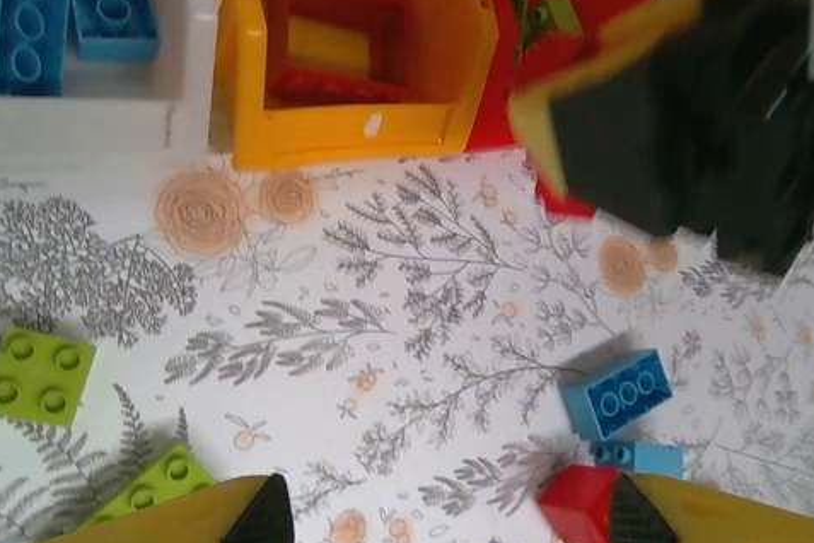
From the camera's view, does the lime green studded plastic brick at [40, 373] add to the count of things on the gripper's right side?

no

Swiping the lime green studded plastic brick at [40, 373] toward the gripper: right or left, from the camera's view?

right

